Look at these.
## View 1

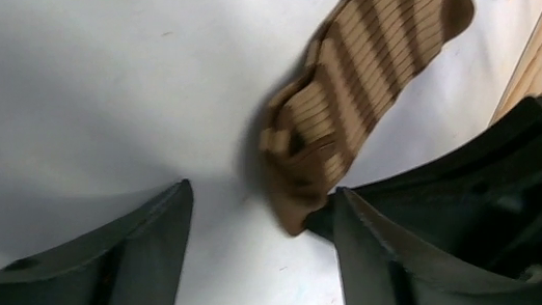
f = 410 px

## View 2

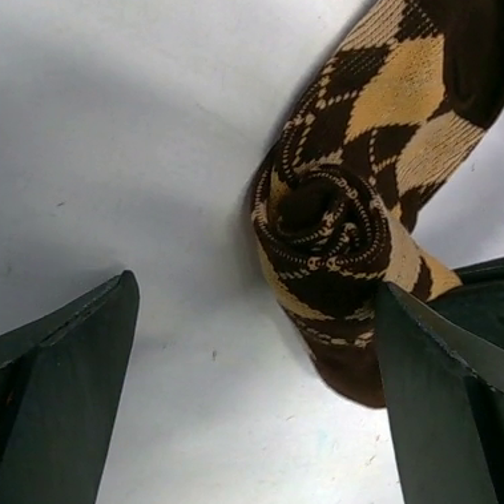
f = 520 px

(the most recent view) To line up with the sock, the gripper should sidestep right.
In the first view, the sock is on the right.
